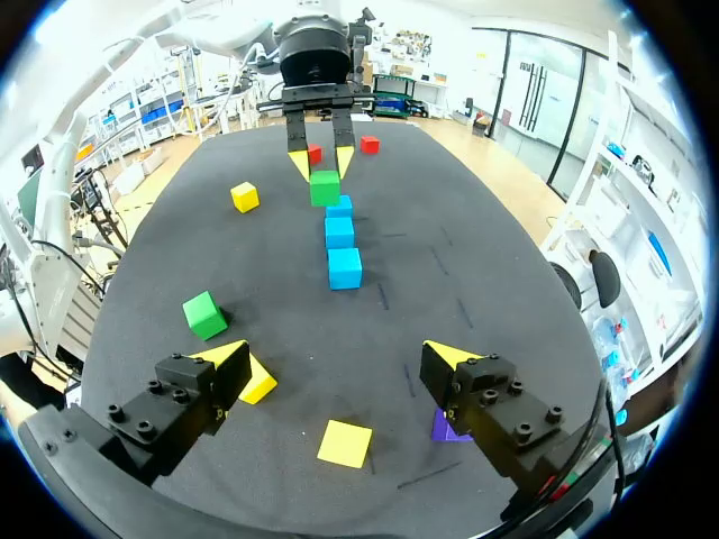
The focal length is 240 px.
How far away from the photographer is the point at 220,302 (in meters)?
0.223

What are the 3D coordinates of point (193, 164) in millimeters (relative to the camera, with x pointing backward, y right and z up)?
(-455, -362, 234)

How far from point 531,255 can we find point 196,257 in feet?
1.592

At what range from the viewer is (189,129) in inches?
117.98

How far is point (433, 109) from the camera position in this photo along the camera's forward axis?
3653 mm

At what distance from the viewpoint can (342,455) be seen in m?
0.114

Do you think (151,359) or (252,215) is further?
(252,215)

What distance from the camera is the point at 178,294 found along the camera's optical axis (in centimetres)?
22.4

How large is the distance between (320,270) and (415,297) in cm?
10.5

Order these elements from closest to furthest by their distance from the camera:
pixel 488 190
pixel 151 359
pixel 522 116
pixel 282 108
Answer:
1. pixel 151 359
2. pixel 282 108
3. pixel 488 190
4. pixel 522 116

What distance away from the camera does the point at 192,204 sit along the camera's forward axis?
1.118 feet

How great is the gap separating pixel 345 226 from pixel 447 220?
6.58 inches

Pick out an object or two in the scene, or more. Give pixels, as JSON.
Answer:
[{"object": "purple cube", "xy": [448, 428]}]

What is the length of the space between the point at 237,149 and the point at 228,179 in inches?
6.26

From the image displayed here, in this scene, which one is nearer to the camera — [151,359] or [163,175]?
[151,359]

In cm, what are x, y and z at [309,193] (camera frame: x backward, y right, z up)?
(-35.7, -5.4, 10.6)

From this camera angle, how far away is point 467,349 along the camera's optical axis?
196mm

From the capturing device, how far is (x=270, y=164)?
0.428 m
